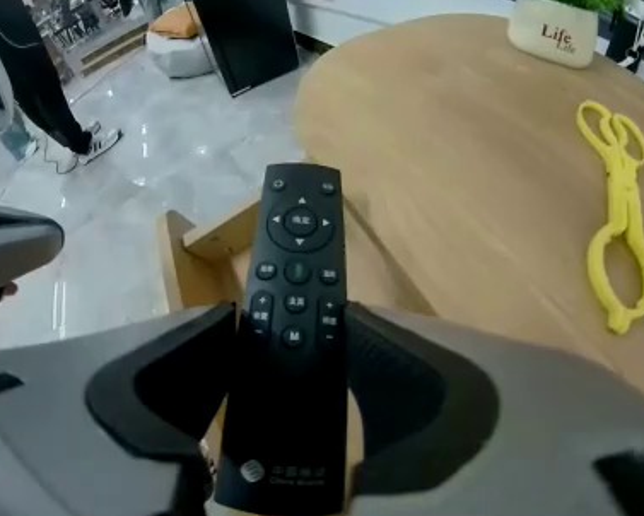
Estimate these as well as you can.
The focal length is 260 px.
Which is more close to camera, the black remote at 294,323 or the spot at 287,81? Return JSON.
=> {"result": "black remote at 294,323"}
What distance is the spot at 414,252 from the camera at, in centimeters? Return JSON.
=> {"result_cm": 15.3}
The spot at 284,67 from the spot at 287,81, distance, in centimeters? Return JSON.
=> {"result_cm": 9.2}
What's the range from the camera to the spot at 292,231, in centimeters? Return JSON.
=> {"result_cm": 12.5}
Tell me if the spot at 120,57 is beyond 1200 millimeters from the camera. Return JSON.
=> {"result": true}
